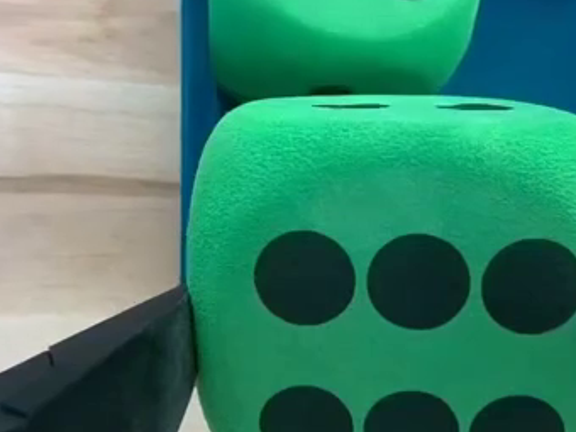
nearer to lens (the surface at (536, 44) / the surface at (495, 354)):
the surface at (495, 354)
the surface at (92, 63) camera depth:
8.5 inches
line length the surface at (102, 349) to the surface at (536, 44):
8.9 inches
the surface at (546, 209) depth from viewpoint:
3.2 inches
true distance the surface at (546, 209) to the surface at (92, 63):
7.3 inches
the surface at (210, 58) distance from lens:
6.5 inches
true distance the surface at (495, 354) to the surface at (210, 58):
4.7 inches
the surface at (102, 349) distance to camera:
3.1 inches
